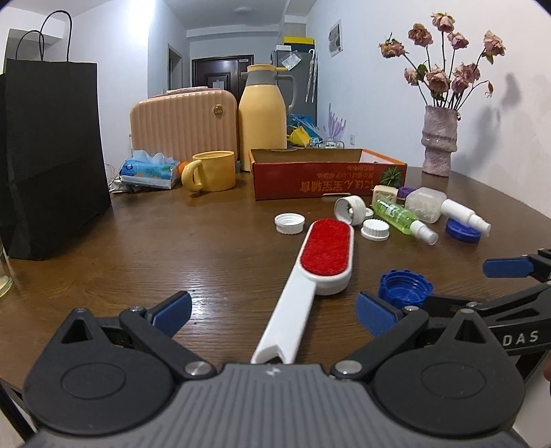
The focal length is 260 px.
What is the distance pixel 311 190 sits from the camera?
48.8 centimetres

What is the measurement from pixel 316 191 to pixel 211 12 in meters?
4.240

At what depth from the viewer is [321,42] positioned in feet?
8.004

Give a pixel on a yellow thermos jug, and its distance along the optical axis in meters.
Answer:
[263, 114], 0.648 meters

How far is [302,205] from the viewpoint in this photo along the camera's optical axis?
45.9cm

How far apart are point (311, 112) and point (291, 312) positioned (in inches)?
128.89

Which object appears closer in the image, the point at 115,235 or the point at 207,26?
the point at 115,235

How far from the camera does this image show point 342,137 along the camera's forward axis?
88.63 inches

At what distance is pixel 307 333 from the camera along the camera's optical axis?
0.637 ft

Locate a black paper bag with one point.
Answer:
[52, 152]

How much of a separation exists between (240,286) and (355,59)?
85.59 inches

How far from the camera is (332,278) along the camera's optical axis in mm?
222

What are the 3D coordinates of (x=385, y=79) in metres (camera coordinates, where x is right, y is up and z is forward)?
(0.717, 0.972, 1.348)

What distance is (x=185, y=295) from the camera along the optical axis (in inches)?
5.21

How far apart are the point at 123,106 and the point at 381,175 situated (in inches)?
116.05

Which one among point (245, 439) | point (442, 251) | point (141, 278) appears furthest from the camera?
point (442, 251)

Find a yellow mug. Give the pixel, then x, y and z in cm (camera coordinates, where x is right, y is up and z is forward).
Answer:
(210,171), at (-13.6, 12.5, 52.5)

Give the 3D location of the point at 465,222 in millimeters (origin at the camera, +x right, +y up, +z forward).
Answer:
(296, 12, 320)

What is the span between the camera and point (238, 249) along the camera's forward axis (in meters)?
0.321

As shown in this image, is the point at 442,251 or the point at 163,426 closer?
the point at 163,426
